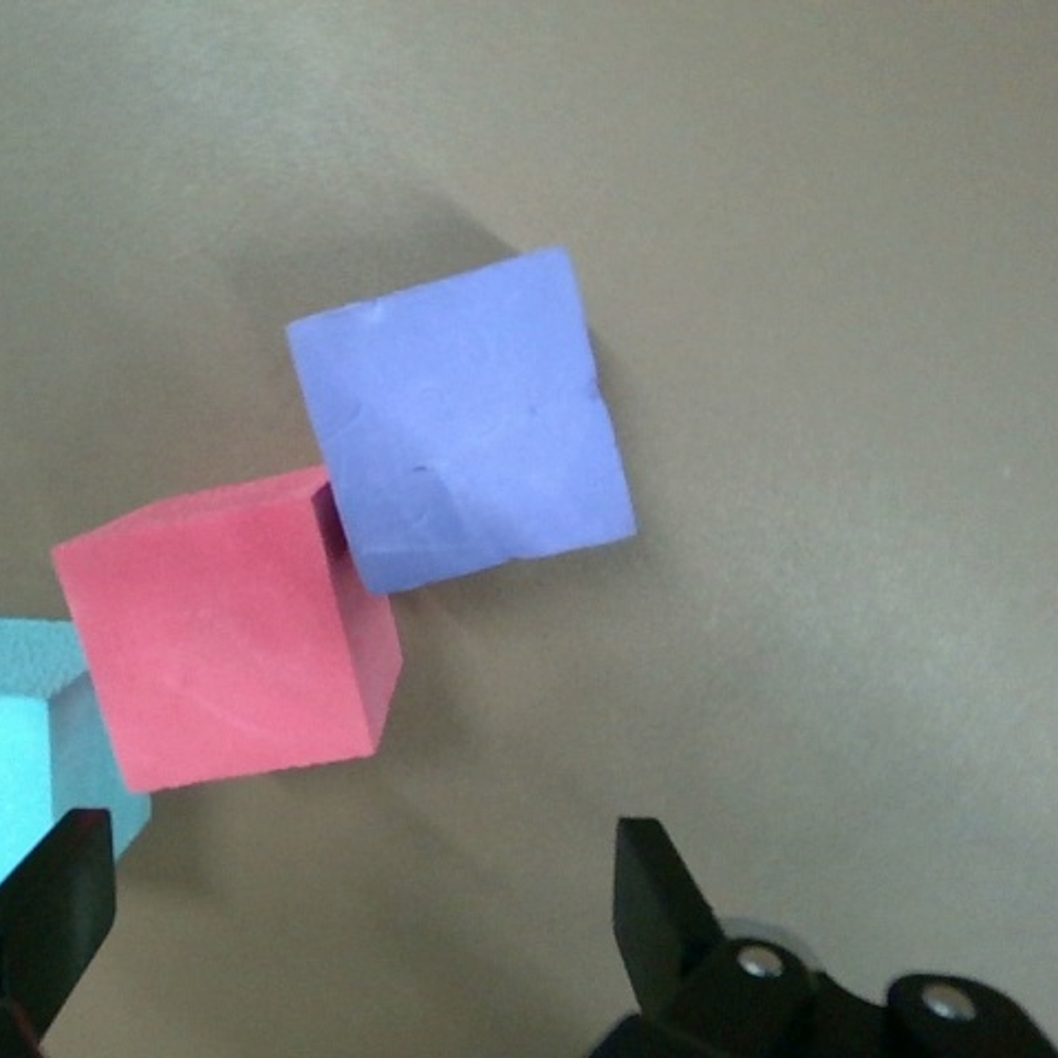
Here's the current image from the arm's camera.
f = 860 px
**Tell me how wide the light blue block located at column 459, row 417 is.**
About 5.7 centimetres, judging by the image.

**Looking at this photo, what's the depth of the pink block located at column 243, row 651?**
18.5 centimetres from the camera.

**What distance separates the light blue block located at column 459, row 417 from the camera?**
17.3 centimetres, roughly.

